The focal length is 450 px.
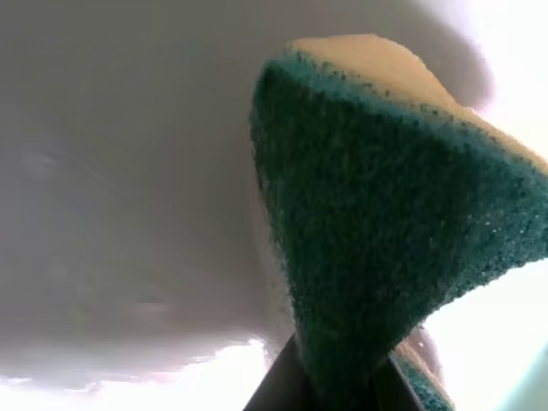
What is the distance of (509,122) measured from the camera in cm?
10.8

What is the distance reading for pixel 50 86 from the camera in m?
0.084

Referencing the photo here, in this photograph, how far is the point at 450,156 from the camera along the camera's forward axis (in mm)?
73

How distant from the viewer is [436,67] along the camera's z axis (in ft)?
0.327

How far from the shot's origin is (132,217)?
0.094m

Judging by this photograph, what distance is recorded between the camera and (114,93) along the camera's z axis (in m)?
0.086

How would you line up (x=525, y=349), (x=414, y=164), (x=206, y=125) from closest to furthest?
(x=414, y=164) < (x=206, y=125) < (x=525, y=349)

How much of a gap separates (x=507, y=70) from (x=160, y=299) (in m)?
0.097

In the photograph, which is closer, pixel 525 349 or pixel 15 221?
pixel 15 221

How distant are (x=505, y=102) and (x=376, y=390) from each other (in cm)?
7.9

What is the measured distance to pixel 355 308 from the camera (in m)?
0.073

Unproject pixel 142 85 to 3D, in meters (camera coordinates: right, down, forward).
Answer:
(-0.024, -0.022, 0.087)

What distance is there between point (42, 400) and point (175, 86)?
0.231 feet

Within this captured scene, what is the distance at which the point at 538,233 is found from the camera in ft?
0.267

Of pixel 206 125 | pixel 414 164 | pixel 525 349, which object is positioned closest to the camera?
pixel 414 164

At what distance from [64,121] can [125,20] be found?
0.84 inches

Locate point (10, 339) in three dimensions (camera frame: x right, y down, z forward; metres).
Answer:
(-0.051, 0.026, 0.095)

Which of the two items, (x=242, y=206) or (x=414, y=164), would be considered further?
(x=242, y=206)

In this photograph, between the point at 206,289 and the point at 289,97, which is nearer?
the point at 289,97

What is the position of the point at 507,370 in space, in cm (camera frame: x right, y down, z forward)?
(7.2, 5.1, 13.2)

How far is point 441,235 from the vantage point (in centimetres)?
7.4

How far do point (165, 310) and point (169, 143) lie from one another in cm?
3.5

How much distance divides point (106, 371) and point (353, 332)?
0.058m
